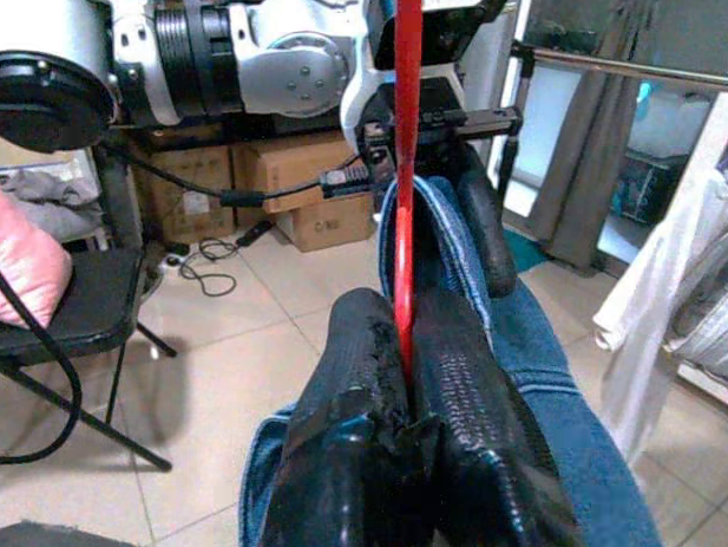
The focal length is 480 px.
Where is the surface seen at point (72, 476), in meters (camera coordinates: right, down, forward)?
(-0.607, 0.423, 0.986)

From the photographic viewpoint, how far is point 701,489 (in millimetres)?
1025

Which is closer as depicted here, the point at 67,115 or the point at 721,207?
the point at 67,115

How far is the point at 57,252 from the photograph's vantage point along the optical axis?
0.956 metres

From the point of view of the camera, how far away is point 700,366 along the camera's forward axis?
24.97 inches

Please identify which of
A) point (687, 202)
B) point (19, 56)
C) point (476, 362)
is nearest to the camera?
point (476, 362)

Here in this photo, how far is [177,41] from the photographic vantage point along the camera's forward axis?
25.3cm

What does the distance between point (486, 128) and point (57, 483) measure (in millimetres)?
1133

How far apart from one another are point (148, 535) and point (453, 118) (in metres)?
1.001

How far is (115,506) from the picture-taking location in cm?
94.2

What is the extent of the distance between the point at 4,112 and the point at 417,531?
275 millimetres

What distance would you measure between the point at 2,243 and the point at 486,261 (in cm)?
99.4

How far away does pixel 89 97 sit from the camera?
240 millimetres

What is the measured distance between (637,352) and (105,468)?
103.2 centimetres

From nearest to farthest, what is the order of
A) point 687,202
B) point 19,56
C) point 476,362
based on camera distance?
point 476,362 < point 19,56 < point 687,202

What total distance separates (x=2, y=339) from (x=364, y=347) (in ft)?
3.377

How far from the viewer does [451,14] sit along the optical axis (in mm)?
195

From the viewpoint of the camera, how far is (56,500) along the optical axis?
946 mm

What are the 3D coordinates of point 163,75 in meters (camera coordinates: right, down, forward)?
(-0.109, -0.108, 0.257)

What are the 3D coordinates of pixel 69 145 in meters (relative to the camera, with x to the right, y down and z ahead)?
(-0.165, -0.071, 0.265)

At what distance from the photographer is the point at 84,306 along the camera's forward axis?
3.028 ft
